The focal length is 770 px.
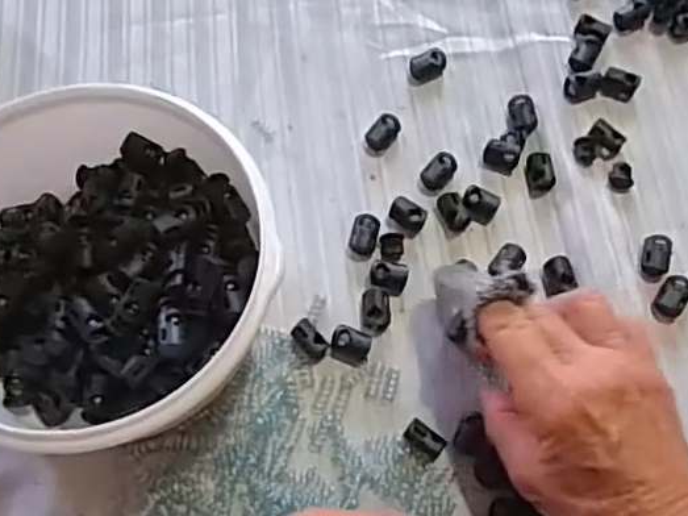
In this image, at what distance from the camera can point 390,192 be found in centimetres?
42.1

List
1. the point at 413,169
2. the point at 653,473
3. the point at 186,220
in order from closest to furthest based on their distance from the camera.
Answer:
the point at 653,473, the point at 186,220, the point at 413,169

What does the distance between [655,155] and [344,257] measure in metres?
0.183

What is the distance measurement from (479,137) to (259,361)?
17.5 centimetres

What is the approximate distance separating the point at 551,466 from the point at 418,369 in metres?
0.090

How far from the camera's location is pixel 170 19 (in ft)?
1.514

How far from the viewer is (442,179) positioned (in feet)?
1.376

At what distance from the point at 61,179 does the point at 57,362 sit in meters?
0.106

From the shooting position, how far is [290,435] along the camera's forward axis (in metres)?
0.373

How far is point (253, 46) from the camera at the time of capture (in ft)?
1.491

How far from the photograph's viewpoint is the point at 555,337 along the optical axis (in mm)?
330

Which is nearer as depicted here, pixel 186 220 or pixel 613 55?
pixel 186 220

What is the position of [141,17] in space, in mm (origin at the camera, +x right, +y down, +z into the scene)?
(-121, -144, 462)

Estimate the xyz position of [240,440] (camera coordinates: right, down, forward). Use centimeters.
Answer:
(-5.0, 8.7, 37.0)

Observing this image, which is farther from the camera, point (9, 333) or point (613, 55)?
point (613, 55)

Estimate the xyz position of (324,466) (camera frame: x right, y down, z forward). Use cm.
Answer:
(-0.9, 10.0, 37.0)

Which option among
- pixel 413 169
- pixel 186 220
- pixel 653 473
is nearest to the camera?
pixel 653 473

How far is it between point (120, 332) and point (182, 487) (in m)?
0.080

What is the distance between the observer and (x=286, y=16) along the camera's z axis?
46.1cm

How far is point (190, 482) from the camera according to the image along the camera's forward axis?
362 millimetres

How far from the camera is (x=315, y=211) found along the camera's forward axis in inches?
16.39
